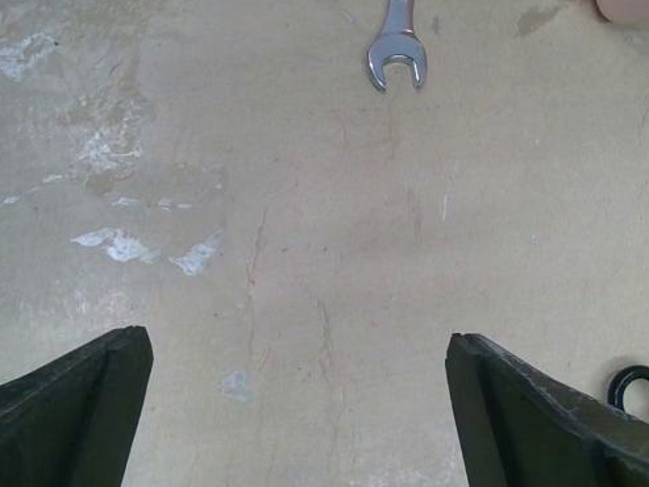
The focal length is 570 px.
The spot at (304,116) sits 12.3 inches from the camera.
The distance of the spot at (304,116) from the spot at (345,344) is about 5.0 inches.
The camera sees the spot at (344,252) at a depth of 12.3 inches.
The distance from the camera to the spot at (90,332) comes out to 11.2 inches.
